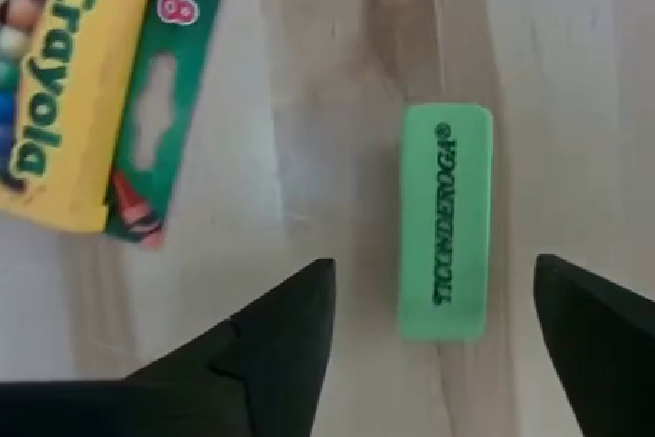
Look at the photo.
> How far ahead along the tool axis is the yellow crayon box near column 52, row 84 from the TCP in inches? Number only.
0.7
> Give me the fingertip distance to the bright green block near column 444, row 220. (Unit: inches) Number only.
0.6
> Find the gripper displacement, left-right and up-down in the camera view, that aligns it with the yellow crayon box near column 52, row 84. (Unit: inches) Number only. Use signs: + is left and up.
[3.7, 1.7]
